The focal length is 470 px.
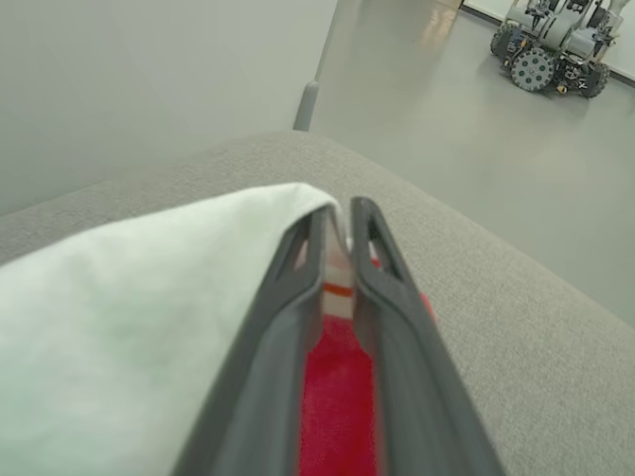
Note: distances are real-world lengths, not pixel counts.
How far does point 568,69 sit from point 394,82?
3.495 feet

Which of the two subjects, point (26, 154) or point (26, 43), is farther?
point (26, 154)

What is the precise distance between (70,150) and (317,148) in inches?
13.97

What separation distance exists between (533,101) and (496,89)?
20.3 cm

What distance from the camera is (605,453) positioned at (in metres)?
0.30

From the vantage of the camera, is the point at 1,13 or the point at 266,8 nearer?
the point at 1,13

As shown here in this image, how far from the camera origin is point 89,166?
660 millimetres

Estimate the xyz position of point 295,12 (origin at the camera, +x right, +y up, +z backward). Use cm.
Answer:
(-3.9, 40.7, -80.0)

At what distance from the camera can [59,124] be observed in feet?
1.91

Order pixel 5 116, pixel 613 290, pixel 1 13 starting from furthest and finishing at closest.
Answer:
pixel 613 290
pixel 5 116
pixel 1 13

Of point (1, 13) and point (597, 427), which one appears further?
point (1, 13)

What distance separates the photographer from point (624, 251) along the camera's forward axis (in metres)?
1.44

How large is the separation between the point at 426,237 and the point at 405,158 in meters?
1.16

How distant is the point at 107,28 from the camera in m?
0.55

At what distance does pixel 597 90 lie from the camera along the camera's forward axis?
2.50 meters

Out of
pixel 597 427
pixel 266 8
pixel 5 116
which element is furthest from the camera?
pixel 266 8

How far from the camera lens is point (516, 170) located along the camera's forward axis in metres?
1.66

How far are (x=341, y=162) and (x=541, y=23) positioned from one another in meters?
2.49

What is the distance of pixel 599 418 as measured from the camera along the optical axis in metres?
0.33

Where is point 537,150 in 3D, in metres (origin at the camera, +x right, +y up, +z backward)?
(0.904, 0.356, -1.853)

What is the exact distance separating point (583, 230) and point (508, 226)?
301 mm

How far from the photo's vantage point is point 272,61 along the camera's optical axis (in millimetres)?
832

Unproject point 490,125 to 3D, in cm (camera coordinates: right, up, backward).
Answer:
(73.5, 47.7, -191.3)
